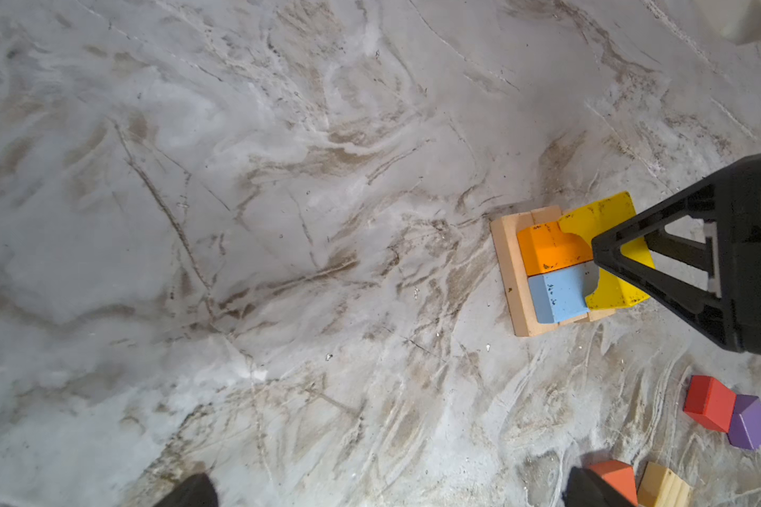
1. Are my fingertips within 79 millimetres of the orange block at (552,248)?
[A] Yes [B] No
B
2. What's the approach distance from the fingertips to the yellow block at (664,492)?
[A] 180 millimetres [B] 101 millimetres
B
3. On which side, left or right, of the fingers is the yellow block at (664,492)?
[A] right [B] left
A
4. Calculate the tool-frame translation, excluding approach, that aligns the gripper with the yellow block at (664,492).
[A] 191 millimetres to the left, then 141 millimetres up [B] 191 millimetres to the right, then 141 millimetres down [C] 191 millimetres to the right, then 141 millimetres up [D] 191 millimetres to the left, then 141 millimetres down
B
